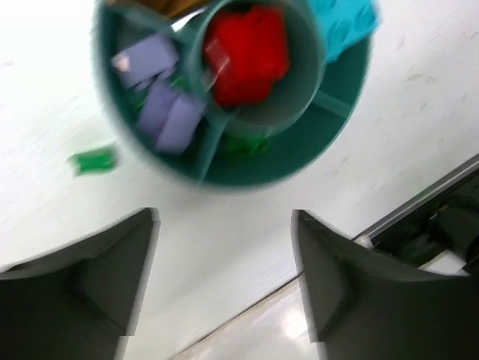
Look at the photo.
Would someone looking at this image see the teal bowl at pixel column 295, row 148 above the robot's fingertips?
Yes.
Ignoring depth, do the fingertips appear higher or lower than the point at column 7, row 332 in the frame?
In the frame, the fingertips appear higher than the point at column 7, row 332.
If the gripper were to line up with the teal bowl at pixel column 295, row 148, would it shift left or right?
Right, that's it.
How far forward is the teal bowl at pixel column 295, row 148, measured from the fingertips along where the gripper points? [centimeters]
6.7 cm.
